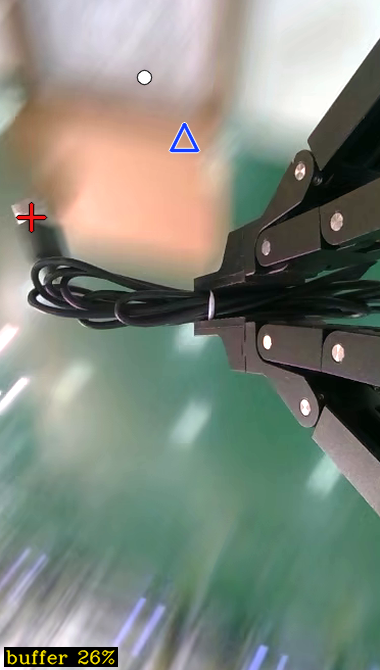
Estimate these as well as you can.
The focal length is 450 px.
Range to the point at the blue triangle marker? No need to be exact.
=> 49 cm
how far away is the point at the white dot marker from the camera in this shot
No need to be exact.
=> 48 cm
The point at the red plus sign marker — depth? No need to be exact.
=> 59 cm
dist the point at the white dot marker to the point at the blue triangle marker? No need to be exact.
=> 7 cm
